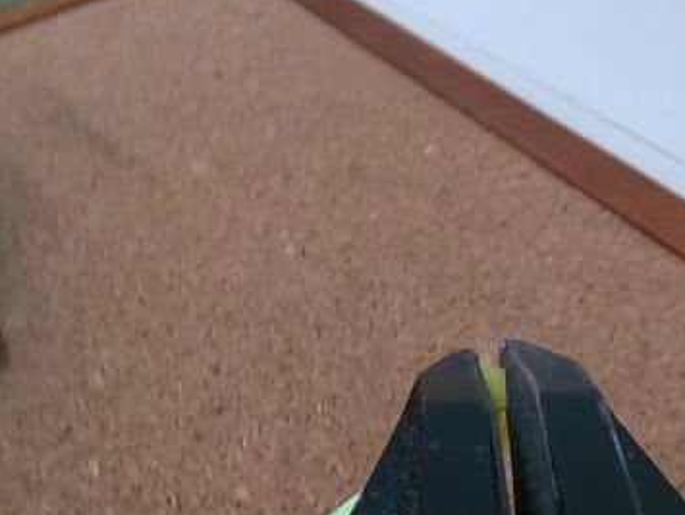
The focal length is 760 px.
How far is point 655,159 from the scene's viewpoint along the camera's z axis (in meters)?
0.243

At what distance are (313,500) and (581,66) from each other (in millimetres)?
205

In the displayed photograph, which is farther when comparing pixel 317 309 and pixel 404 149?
pixel 404 149

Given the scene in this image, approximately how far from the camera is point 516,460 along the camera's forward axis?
7.9 centimetres

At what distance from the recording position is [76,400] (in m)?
0.190

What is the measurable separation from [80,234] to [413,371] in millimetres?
114

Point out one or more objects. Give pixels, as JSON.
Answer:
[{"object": "yellowish pushpin", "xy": [493, 386]}]

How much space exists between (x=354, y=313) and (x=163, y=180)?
0.288ft

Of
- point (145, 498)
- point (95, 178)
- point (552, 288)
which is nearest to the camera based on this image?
point (145, 498)

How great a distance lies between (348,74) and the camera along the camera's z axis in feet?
0.925

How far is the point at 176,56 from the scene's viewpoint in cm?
30.7

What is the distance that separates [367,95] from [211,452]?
5.69 inches

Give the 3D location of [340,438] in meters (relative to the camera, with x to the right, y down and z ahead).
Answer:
(0.000, 0.041, 0.172)

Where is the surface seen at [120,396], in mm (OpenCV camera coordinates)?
(-53, 34, 189)

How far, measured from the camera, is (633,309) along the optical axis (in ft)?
0.612

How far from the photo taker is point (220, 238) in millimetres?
226

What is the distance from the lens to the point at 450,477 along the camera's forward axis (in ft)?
0.225

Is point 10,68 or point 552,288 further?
point 10,68
